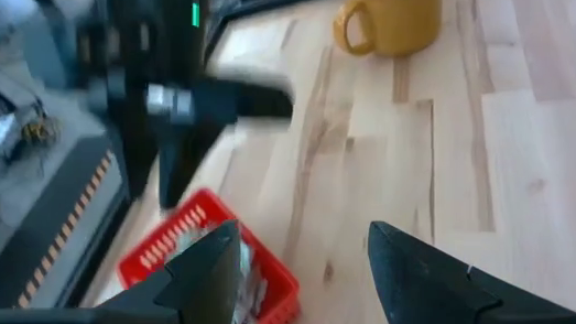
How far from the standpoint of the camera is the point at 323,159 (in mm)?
386

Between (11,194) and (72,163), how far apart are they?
49.6cm

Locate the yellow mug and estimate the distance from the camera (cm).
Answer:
(391,12), 40.5 cm

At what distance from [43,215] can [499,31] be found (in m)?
2.310

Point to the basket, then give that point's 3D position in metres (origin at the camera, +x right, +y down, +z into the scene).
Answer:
(272, 314), at (-0.011, 0.104, 0.240)

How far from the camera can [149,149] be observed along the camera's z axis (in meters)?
0.273

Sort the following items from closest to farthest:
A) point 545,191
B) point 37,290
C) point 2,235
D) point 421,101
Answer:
point 545,191 < point 421,101 < point 37,290 < point 2,235

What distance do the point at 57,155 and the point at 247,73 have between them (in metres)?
2.351

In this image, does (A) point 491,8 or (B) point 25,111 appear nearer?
(A) point 491,8

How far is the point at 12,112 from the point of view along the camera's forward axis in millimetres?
2758

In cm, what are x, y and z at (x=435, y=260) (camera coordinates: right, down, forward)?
(3.2, 2.2, 7.9)

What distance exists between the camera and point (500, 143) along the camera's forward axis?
324 millimetres

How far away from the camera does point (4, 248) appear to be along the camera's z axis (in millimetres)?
1911

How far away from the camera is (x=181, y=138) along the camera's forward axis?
0.726ft

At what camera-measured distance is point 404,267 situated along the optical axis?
0.270 feet

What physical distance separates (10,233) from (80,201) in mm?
520

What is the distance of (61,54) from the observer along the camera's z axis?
17.4 centimetres

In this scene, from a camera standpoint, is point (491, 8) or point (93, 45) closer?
point (93, 45)

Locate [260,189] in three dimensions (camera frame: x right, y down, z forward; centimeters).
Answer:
(-3.1, 3.0, 39.2)
